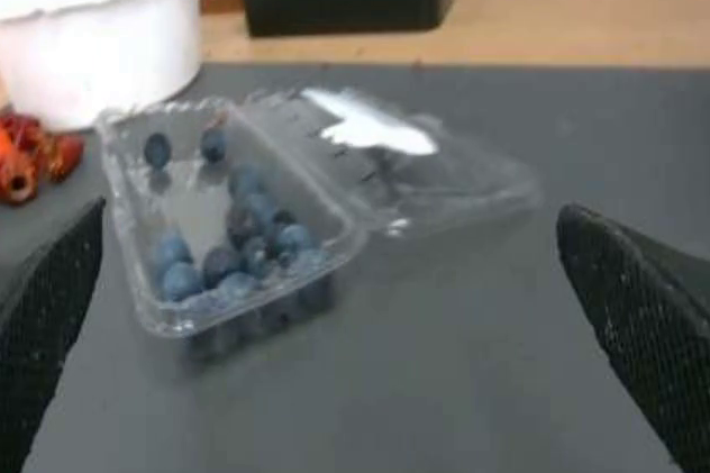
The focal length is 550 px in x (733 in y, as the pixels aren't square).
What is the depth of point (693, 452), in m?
0.082
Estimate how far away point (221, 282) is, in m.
0.247
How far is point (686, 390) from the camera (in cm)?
8.3
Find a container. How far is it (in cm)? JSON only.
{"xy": [357, 169], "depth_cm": 30.9}
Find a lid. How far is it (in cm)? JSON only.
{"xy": [410, 176], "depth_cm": 30.5}
